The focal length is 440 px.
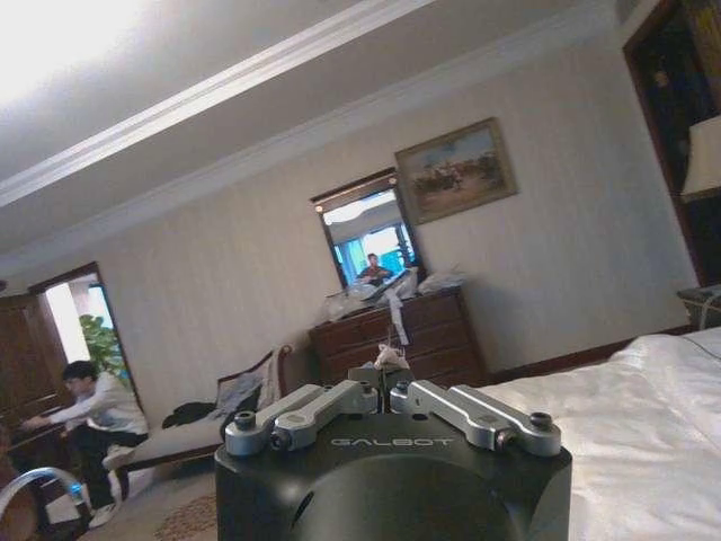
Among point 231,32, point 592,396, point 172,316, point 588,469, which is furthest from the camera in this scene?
point 172,316

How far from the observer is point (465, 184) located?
3486 mm

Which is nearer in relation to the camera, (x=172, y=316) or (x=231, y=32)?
(x=231, y=32)

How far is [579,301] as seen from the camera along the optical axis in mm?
3346

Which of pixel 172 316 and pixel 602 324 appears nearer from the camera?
pixel 602 324

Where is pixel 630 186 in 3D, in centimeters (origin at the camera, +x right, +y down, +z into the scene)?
(202.8, -64.4, 321.6)

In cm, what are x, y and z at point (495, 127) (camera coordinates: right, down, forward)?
(108.7, -113.4, 340.6)

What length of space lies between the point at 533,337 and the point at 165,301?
3307mm

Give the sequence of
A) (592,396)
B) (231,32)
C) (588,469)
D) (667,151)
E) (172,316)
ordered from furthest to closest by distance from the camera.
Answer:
(172,316)
(667,151)
(231,32)
(592,396)
(588,469)

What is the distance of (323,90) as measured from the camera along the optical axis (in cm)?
318.8

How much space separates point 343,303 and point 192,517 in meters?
1.746

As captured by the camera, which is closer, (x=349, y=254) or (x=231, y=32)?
(x=231, y=32)

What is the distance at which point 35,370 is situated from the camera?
433.9 cm

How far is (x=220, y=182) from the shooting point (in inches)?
155.84

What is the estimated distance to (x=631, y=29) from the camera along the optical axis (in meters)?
2.949

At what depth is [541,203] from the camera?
11.057ft

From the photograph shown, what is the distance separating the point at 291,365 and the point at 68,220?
8.568ft

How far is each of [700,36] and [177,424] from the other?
447.6cm

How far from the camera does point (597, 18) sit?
3.185m

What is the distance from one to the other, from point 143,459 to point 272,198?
2379 mm

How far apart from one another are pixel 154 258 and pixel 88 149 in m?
1.358

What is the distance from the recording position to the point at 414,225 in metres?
3.600

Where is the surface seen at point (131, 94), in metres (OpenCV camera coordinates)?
(-1.347, -1.082, 2.624)
